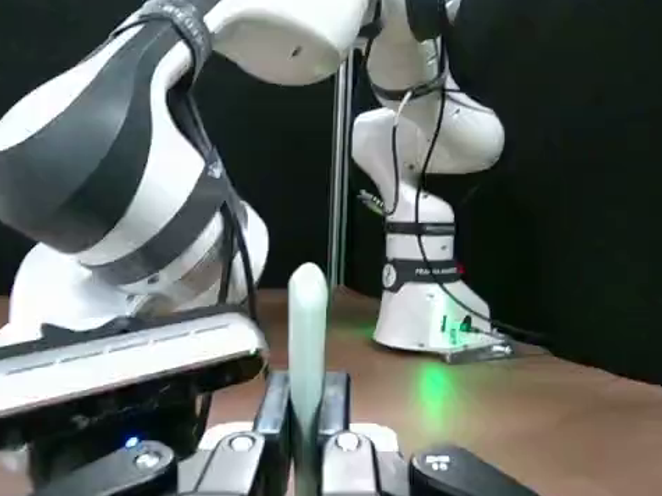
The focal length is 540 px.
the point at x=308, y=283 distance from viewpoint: 5.7 inches
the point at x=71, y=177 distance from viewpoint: 11.7 inches
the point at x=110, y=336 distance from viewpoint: 10.8 inches
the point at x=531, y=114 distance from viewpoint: 34.7 inches
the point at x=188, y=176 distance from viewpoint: 13.5 inches
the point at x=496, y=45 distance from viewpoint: 37.6 inches
